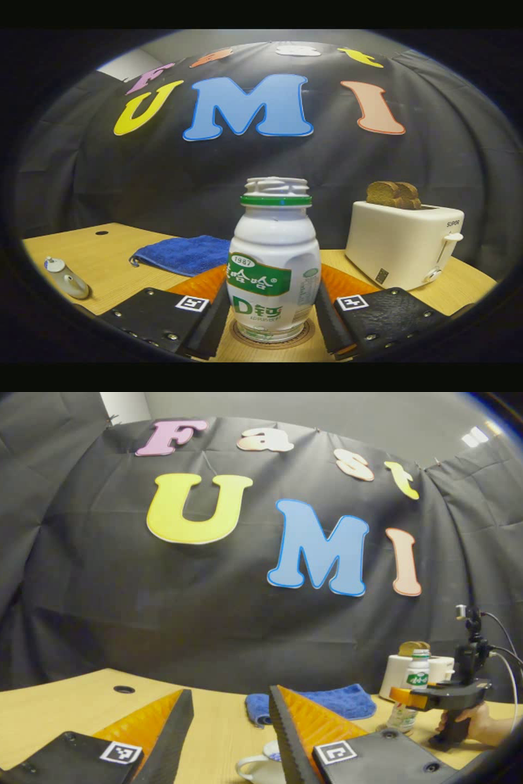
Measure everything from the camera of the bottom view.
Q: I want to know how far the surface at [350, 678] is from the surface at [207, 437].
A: I'd say 48.8 inches.
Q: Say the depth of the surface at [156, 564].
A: I'd estimate 24.7 inches.
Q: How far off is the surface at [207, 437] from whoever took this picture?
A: The depth is 30.9 inches.
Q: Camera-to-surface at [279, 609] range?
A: Its depth is about 26.7 inches.
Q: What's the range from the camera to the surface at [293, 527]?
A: I'd say 28.5 inches.
